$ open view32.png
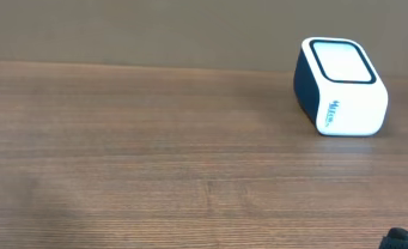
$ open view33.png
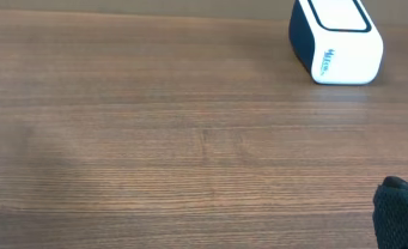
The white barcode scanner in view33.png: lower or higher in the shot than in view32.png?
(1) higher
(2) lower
(1) higher
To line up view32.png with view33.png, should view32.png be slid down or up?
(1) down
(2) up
(2) up
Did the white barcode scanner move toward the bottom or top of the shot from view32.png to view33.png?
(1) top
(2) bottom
(1) top
